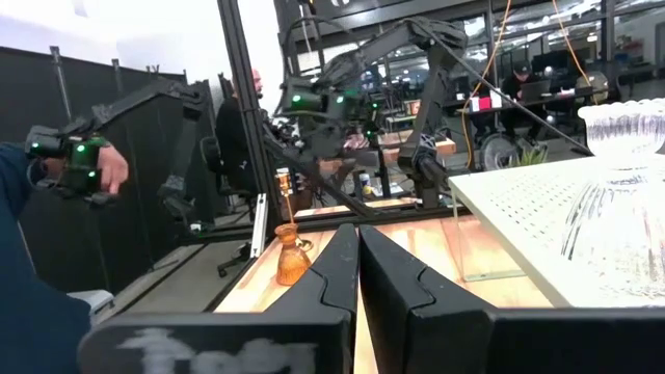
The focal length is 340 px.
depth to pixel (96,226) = 233 cm
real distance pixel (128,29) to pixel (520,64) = 391 cm
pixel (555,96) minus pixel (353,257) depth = 327 cm
